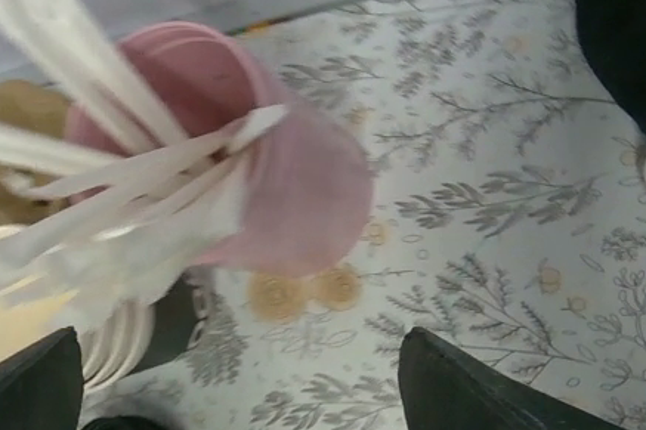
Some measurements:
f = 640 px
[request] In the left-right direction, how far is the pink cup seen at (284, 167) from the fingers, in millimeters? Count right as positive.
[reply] 18
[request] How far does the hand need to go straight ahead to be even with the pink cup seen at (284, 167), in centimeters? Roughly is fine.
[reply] 12
